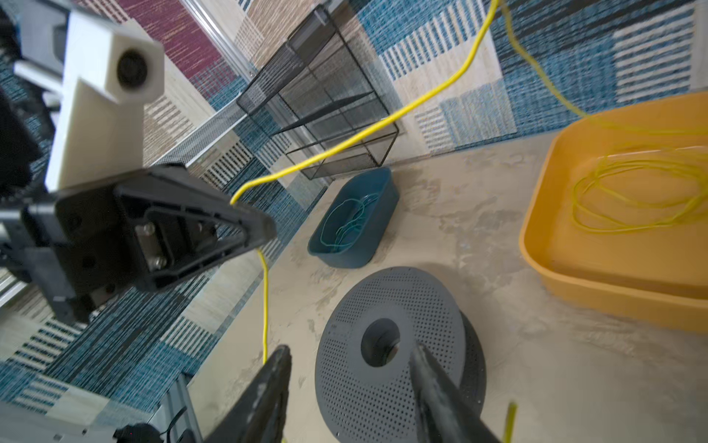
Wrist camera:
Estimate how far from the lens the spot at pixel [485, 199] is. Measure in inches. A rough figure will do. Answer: About 17 in from the camera.
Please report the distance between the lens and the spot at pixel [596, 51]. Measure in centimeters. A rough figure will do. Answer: Close to 37 cm.
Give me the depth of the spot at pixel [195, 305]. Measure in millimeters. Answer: The camera is 710 mm from the spot at pixel [195, 305].
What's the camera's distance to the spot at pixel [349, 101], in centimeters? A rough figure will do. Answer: About 57 cm.
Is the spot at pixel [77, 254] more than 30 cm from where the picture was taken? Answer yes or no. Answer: No
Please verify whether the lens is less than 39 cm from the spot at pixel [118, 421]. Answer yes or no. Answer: No
